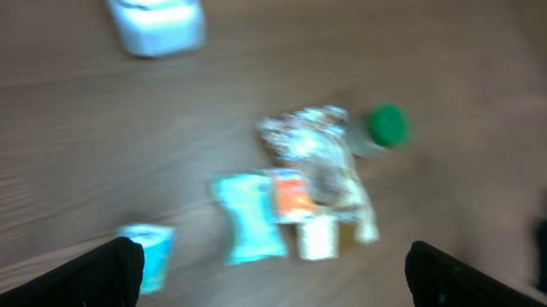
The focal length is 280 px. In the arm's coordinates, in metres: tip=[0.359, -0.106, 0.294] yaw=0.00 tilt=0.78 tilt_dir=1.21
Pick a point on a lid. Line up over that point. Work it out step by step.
Lid: pixel (386, 123)
Going straight down, the gripper lands at: (198, 234)
Error right in the image ≈ 0.250 m
Error up in the image ≈ 0.159 m
Image right, in the arm's axes = (cos(yaw), sin(yaw)) = (cos(0.00), sin(0.00)) = (1.000, 0.000)
Image up, in the arm's axes = (-sin(yaw), cos(yaw)) = (0.000, 1.000)
Move = error right × image right + error up × image up = 0.250 × (1.000, 0.000) + 0.159 × (0.000, 1.000) = (0.250, 0.159) m
New position = tip + move = (0.359, -0.106) + (0.250, 0.159) = (0.609, 0.053) m
Length of the move = √(0.250² + 0.159²) = 0.296 m
Already lined up (within 0.02 m)? 0.296 ≥ 0.02, so no
